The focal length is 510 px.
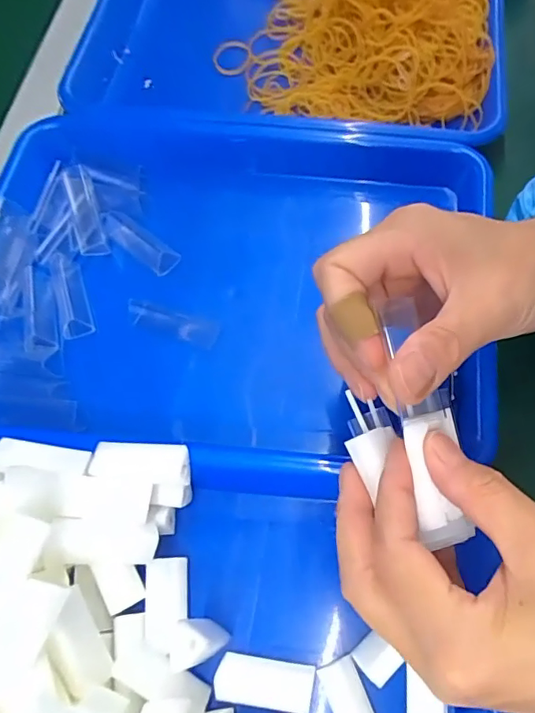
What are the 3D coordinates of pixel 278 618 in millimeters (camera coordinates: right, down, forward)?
(8, 138, 251)

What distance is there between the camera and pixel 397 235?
20.8 cm

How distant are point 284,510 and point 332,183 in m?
0.240

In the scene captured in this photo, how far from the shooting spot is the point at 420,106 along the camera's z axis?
0.396 metres

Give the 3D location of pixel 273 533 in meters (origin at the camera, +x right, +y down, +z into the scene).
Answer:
(0.006, 0.100, 0.273)

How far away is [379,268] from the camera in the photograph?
0.695 feet

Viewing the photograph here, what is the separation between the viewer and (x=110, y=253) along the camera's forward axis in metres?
0.383

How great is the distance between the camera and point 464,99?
0.394m

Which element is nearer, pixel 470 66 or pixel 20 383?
pixel 20 383

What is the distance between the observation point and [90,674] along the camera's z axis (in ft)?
0.736

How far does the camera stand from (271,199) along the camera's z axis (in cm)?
38.4

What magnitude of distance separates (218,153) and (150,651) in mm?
321

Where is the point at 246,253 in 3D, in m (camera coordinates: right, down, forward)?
(-0.009, -0.066, 0.367)

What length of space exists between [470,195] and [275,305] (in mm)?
161

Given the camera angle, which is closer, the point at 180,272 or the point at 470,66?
the point at 180,272

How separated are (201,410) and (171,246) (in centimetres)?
12.5

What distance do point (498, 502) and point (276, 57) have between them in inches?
16.35

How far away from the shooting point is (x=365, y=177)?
37.9 cm

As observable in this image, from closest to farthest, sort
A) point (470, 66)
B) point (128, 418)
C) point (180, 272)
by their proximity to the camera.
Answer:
point (128, 418) → point (180, 272) → point (470, 66)

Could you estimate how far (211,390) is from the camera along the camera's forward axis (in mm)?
314

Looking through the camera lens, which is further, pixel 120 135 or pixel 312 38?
pixel 312 38

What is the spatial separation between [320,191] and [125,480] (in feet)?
0.801

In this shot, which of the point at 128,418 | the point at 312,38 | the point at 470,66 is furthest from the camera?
the point at 312,38
